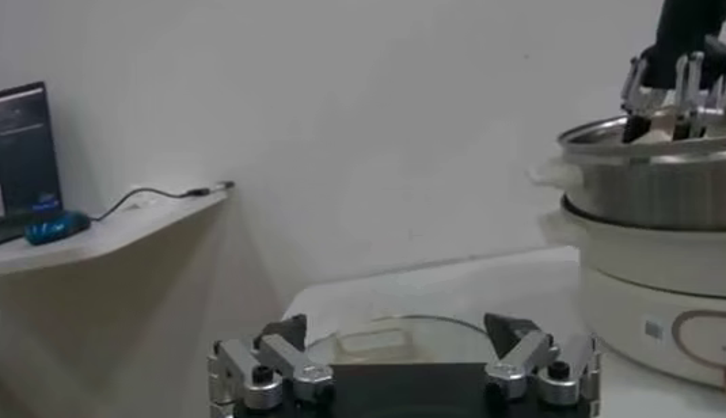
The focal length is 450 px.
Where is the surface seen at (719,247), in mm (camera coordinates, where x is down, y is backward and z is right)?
(30, -333, 275)

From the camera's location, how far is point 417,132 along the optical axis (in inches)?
30.28

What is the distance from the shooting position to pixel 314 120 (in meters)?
0.786

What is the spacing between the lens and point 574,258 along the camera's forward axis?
2.314 ft

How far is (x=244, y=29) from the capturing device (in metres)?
0.767

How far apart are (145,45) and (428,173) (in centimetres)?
54.6

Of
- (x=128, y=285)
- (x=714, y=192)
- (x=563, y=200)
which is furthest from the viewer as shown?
(x=128, y=285)

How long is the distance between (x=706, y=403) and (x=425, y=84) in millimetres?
569

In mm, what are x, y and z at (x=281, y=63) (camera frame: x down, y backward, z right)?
(-250, -772, -140)

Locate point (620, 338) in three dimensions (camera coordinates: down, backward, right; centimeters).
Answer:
(12.6, -42.2, 25.0)

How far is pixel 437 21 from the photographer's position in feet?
2.378

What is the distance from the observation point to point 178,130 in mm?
822

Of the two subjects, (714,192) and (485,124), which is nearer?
(714,192)

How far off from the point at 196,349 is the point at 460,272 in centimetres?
56.6

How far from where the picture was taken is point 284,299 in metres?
0.868

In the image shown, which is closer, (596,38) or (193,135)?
(596,38)

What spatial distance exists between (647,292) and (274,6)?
681 millimetres

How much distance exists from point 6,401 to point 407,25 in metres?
1.184

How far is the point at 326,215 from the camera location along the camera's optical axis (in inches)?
32.31

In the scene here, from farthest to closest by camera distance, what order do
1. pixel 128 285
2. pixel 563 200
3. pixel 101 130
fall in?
1. pixel 128 285
2. pixel 101 130
3. pixel 563 200

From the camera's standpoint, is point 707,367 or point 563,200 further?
point 563,200

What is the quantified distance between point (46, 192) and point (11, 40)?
0.284 metres

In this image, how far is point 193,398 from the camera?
94.6 cm
